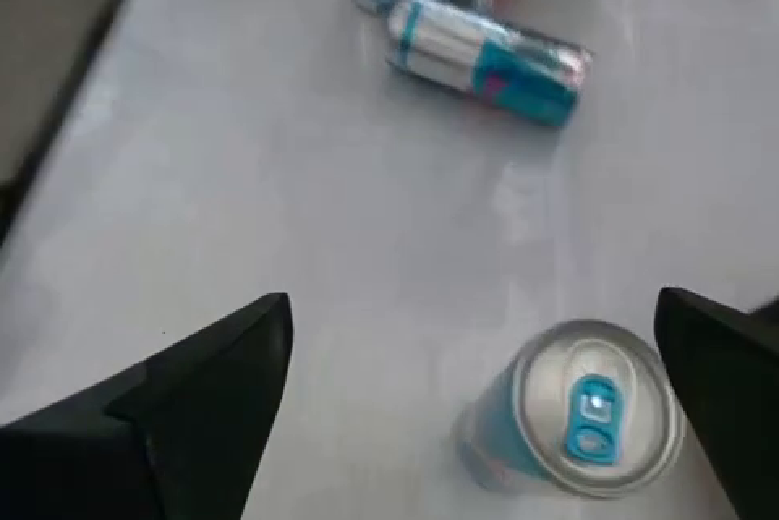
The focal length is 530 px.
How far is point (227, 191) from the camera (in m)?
0.33
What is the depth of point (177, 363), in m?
0.07
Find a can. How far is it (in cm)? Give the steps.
Position in the image: (486, 57)
Edge pixels: (387, 27), (580, 91)
Size in pixels = √((580 - 387)² + (91 - 27)²) = 203 px
Real size ≈ 12.9 cm
Distance = focal length · real size / size in pixels = 530 · 12.9 / 203 = 33.7 cm
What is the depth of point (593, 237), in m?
0.33
